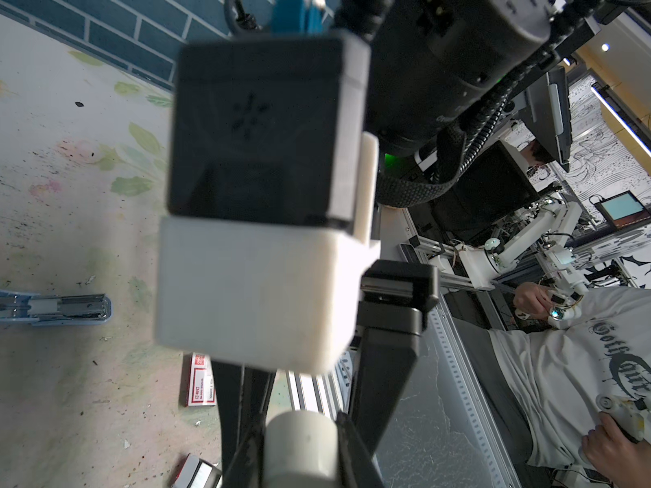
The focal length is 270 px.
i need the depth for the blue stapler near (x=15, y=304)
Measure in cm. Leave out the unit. 19.6
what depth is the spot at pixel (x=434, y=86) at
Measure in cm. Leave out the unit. 10.6
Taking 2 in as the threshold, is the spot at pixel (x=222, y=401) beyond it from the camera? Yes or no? yes
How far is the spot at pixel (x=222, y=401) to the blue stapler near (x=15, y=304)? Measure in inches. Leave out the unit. 9.0
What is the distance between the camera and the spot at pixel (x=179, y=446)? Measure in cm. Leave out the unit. 24.0
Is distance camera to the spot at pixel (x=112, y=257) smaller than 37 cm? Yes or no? yes
